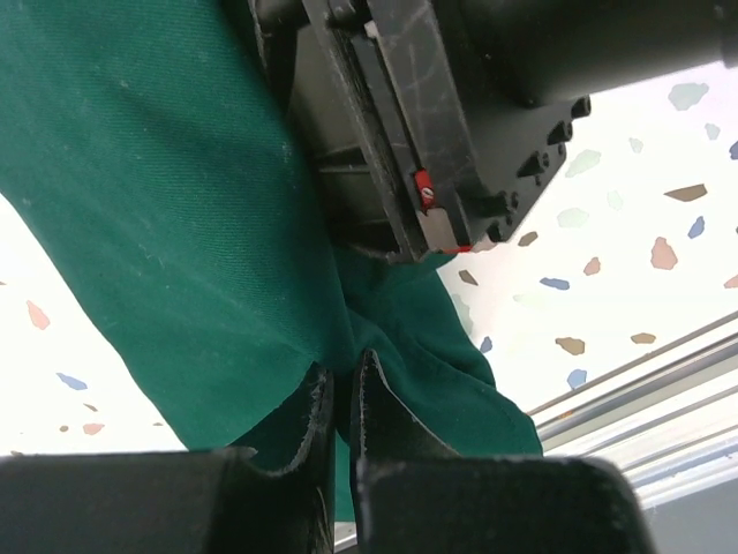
Operator: Please tell me the depth of the point at (616, 83) as seen from the camera. (Unit: mm)
Robot: 74 mm
Operator: For my depth test, please say which of the point at (465, 327) and the point at (210, 203) is the farther object.
Robot: The point at (465, 327)
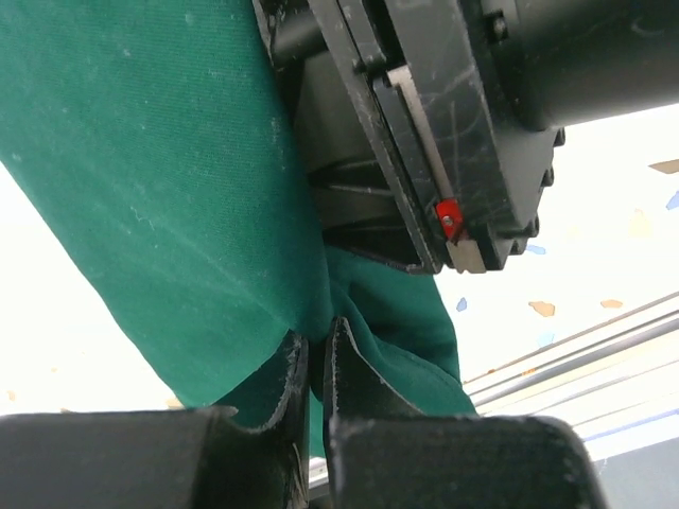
Operator: Please tell me the depth of the point at (504, 353) as seen from the camera. (Unit: mm)
Robot: 269 mm
Operator: For my depth test, please say which of the point at (587, 75) and the point at (535, 323) is the farther object.
Robot: The point at (535, 323)
